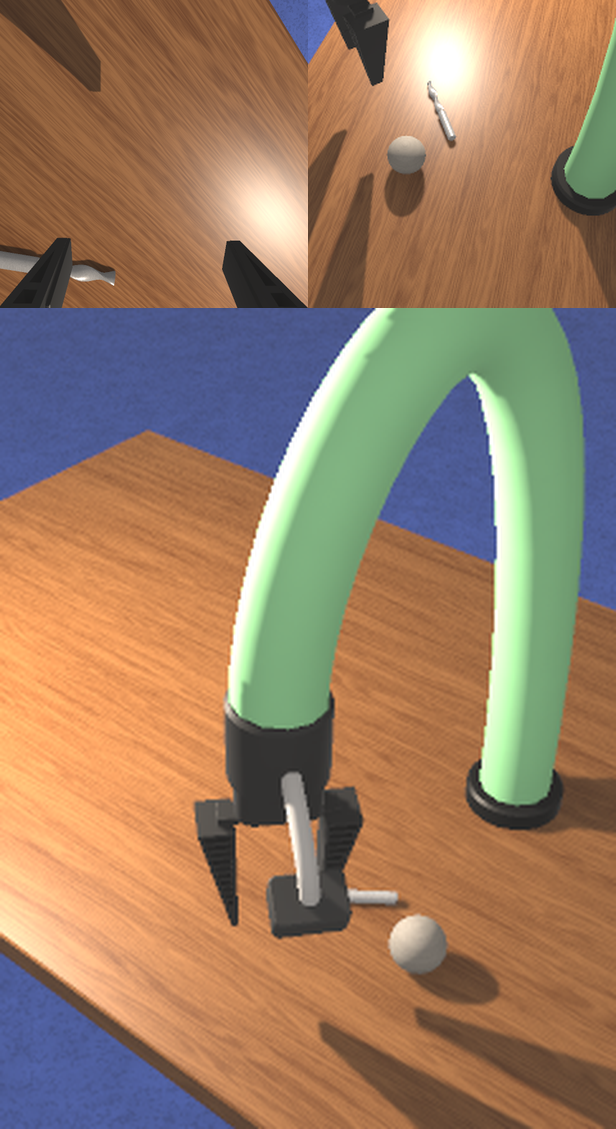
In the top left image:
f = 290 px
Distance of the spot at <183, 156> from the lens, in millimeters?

179 millimeters

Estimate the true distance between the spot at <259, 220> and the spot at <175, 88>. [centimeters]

10.8 centimeters

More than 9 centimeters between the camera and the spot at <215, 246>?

yep

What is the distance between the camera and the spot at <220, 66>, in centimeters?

16.1 centimeters

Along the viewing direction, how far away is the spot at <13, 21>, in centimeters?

14.3 centimeters

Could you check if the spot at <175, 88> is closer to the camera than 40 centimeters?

yep

